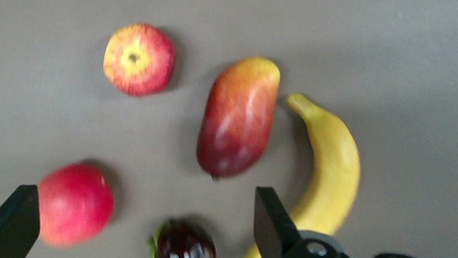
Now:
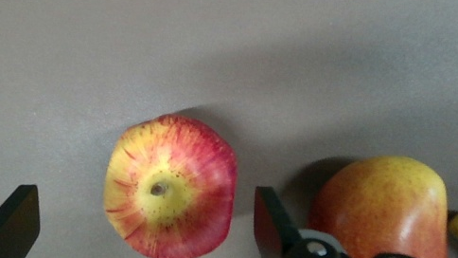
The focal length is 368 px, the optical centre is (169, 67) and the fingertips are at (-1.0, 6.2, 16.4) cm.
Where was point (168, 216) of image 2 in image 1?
[136, 70]
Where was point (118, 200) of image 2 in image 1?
[111, 60]
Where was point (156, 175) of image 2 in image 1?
[132, 50]
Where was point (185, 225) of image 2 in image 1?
[144, 75]
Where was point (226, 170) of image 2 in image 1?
[167, 50]
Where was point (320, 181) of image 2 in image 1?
[220, 73]
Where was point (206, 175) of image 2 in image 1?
[157, 52]
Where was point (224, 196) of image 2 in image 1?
[165, 63]
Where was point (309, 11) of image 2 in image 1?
out of view
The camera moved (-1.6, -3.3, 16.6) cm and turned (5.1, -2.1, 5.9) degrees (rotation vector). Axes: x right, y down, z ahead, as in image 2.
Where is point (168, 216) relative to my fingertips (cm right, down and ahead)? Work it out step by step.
Same point in image 1: (136, 70)
Lens distortion: small
Corrected for the turn = (136, 70) rotated by (-5.1, 2.1, -5.9) degrees = (152, 105)
Disparity in y = 105 - 216 = -111 px
Pixels from centre = 105 - 67 = 38 px
Depth = (focal length * move down - pixels from centre * move ahead) / disparity = (368 * (-3.3) - 38 * 16.6) / (-111) = (-1214.4 - 630.8) / (-111) = -1845.2 / (-111) = 16.6 cm
Right of the camera = (x - centre x) * depth / focal length = (168 - 169) * 16.6 / 368 = 0.0 cm
Down from the camera = (y - centre y) * depth / focal length = (216 - 67) * 16.6 / 368 = 6.7 cm
Offset = (right, down, depth) - fingertips = (0.0, 6.7, 16.6) - (-1.0, 6.2, 16.4) = (1.0, 0.5, 0.2) cm
Between the fingers? yes
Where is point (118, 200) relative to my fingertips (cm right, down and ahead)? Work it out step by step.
Same point in image 1: (111, 60)
Lens distortion: small
Corrected for the turn = (111, 60) rotated by (-5.1, 2.1, -5.9) degrees = (126, 98)
Disparity in y = 98 - 200 = -102 px
Pixels from centre = 98 - 67 = 31 px
Depth = (focal length * move down - pixels from centre * move ahead) / disparity = (368 * (-3.3) - 31 * 16.6) / (-102) = (-1214.4 - 514.6) / (-102) = -1729 / (-102) = 17.0 cm
Right of the camera = (x - centre x) * depth / focal length = (118 - 169) * 17.0 / 368 = -2.4 cm
Down from the camera = (y - centre y) * depth / focal length = (200 - 67) * 17.0 / 368 = 6.1 cm
Offset = (right, down, depth) - fingertips = (-2.4, 6.1, 17.0) - (-1.0, 6.2, 16.4) = (-1.4, -0.1, 0.6) cm
Between the fingers? yes
